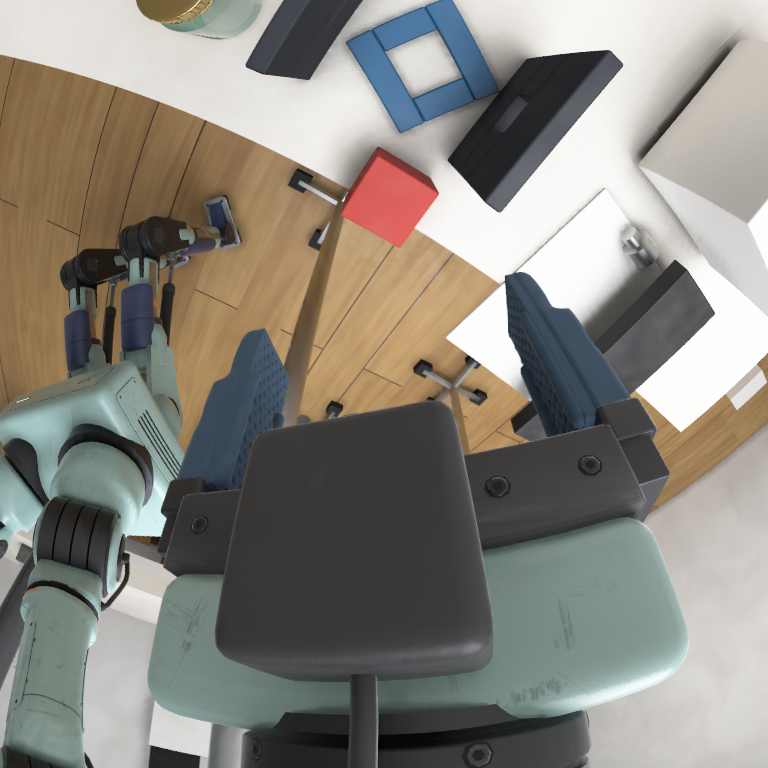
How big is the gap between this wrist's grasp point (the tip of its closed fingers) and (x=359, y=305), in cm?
109.8

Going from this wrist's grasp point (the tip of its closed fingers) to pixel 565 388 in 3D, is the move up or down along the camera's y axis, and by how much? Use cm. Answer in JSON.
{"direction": "down", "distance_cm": 2.3}

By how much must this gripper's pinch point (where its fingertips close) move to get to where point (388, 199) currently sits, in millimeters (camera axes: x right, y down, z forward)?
(2, -127, 142)

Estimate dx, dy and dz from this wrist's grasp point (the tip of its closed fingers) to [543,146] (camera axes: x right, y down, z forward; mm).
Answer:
(90, -116, 33)

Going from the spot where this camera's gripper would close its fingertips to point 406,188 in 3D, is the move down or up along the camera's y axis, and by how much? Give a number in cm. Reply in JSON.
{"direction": "up", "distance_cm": 13.5}

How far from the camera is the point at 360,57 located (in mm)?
256

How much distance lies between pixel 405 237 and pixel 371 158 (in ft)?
0.253

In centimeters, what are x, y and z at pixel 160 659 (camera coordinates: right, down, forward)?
(-4.0, 5.0, 5.2)

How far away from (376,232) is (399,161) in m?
0.070

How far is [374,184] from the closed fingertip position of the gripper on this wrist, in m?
0.191

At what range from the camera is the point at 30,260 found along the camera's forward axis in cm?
102.3

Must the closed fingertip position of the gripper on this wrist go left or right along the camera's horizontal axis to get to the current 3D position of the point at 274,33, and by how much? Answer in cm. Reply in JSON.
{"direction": "left", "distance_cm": 5.9}

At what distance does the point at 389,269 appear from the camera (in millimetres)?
1147

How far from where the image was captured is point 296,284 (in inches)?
46.25

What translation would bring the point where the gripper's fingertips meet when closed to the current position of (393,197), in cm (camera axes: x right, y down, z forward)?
(0.6, -12.9, 14.1)

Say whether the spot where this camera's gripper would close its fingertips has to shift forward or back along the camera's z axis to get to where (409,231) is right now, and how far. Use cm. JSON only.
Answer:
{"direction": "forward", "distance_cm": 16.1}

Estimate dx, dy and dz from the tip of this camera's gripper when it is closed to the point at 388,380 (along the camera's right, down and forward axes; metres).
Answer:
(0.014, 0.009, 1.281)

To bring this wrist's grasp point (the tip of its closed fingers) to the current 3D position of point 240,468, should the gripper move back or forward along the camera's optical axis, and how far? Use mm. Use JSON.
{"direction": "back", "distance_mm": 44}

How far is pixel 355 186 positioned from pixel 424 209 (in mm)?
61

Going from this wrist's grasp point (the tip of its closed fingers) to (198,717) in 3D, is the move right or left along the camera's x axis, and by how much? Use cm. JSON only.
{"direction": "left", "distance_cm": 3.4}
